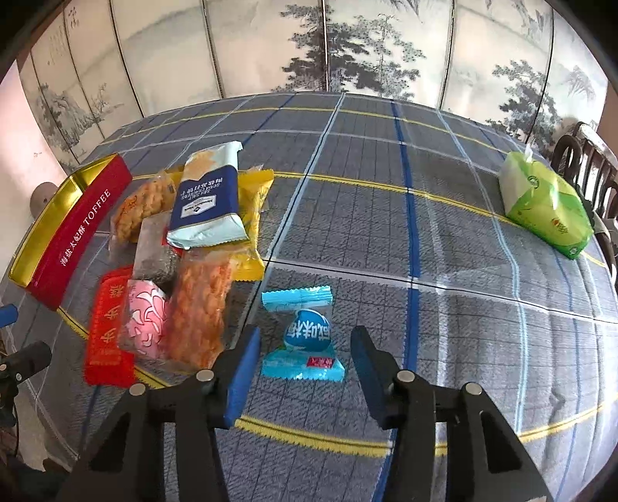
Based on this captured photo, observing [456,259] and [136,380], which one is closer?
[136,380]

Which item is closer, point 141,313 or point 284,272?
point 141,313

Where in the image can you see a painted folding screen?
(309, 46)

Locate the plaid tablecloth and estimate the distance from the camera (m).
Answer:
(425, 232), 0.179 m

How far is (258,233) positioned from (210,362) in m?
0.107

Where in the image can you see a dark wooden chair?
(591, 162)

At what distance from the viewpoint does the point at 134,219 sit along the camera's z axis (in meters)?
0.177

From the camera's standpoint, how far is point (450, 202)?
20.0 cm

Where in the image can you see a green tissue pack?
(541,205)

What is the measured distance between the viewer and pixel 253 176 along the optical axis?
0.622 ft

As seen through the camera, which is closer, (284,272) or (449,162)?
(284,272)

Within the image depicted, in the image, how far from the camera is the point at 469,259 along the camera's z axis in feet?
0.528

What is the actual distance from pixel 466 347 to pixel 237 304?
0.156 m

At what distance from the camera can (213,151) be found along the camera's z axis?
199mm

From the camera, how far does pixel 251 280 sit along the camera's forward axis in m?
0.164

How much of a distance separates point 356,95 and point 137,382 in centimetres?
58.0

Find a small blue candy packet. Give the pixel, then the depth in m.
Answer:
[305, 336], 0.115 m

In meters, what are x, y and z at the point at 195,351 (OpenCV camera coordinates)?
(-0.063, 0.049, 0.121)

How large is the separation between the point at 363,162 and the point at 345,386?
0.222m

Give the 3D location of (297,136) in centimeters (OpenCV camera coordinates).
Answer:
(-1.0, -17.6, 28.5)

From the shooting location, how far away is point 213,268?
0.144m

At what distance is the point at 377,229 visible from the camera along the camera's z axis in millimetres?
183
